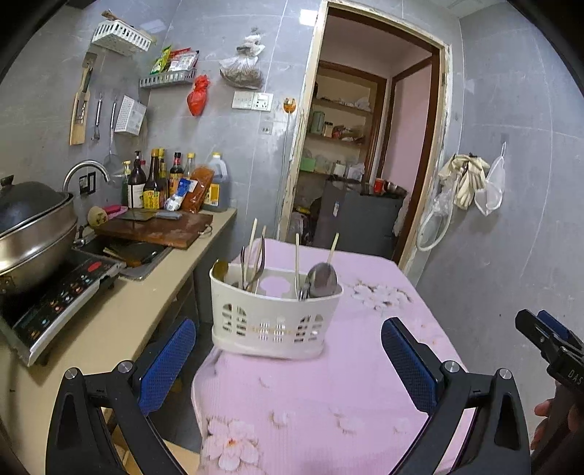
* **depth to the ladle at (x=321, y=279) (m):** 0.294
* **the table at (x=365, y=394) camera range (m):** 0.281
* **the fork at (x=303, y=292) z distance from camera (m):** 0.292
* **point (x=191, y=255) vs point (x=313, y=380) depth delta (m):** 0.255
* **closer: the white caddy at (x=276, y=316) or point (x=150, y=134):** white caddy at (x=276, y=316)
